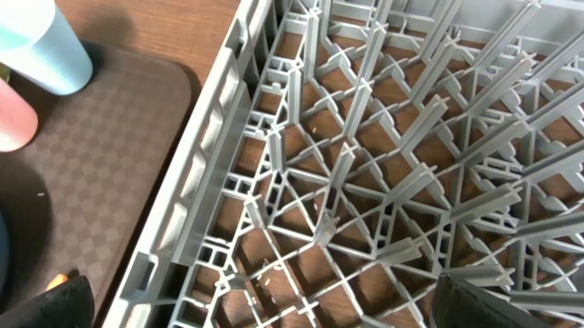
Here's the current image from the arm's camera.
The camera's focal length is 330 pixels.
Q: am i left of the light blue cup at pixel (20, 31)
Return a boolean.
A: false
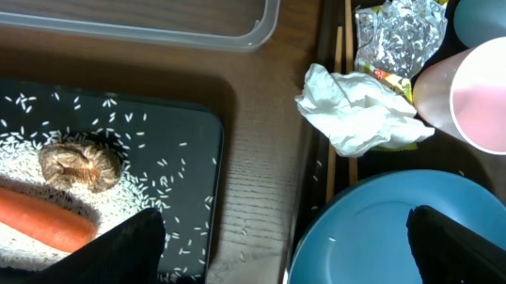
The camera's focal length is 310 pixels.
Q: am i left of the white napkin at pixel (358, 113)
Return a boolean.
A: true
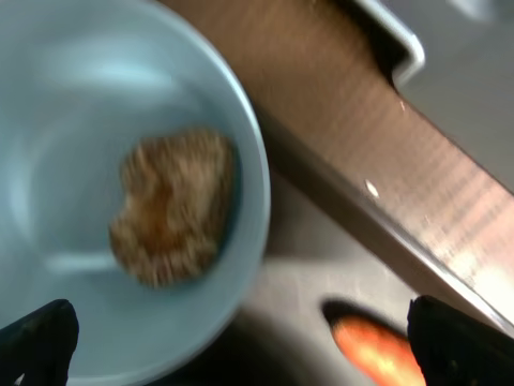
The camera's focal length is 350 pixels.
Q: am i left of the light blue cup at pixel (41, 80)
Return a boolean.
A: false
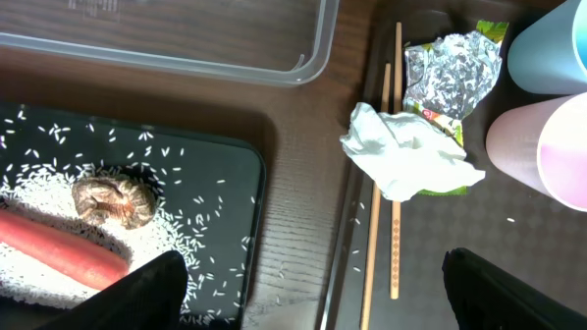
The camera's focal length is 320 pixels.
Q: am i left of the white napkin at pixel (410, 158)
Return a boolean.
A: true
